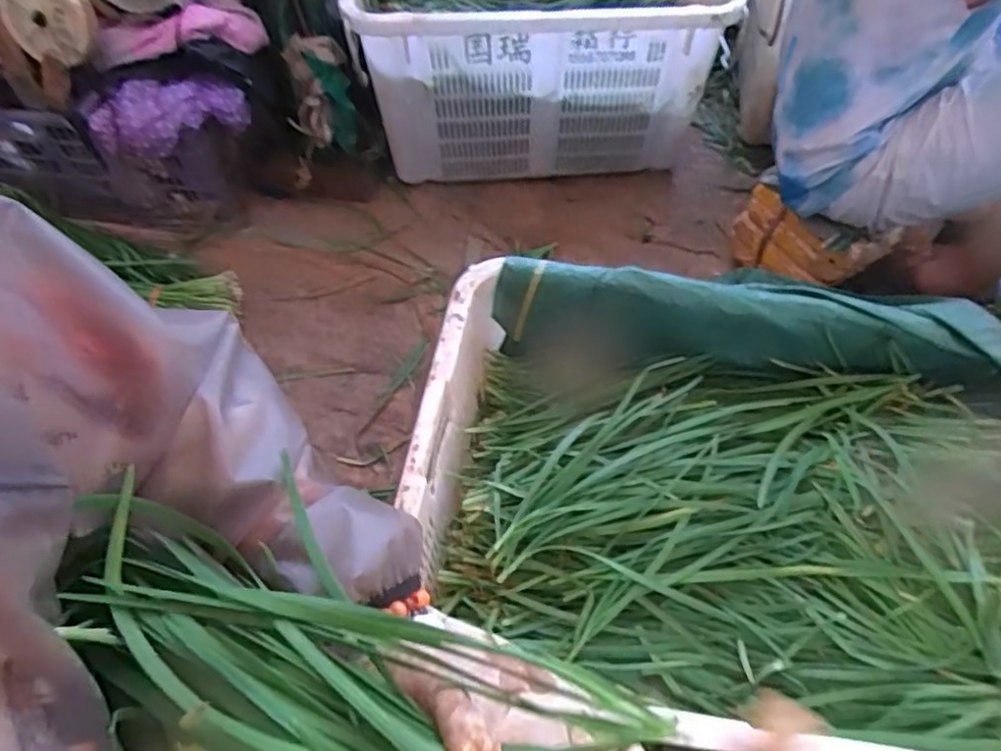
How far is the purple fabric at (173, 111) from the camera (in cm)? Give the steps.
Opposite edges: (86, 124), (250, 112)
Actual span ≈ 26.5 cm
Apparent span = √((250 - 86)² + (124 - 112)²) = 164 px
Focal length ≈ 620 px
Distance = focal length × actual span / apparent span = 620 × 26.5 / 164 = 100.2 cm
